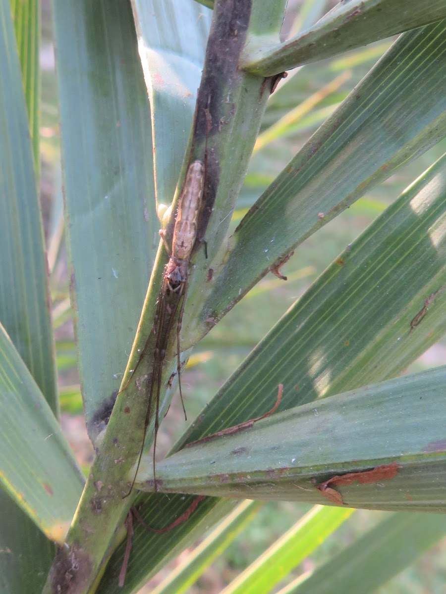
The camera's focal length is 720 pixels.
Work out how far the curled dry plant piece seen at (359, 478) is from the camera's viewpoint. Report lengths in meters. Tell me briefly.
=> 0.190 m.
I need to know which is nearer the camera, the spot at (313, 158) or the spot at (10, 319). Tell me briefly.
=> The closer one is the spot at (313, 158).
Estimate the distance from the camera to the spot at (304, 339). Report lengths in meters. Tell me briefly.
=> Estimated at 0.251 m.
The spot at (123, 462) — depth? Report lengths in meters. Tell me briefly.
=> Looks like 0.222 m.
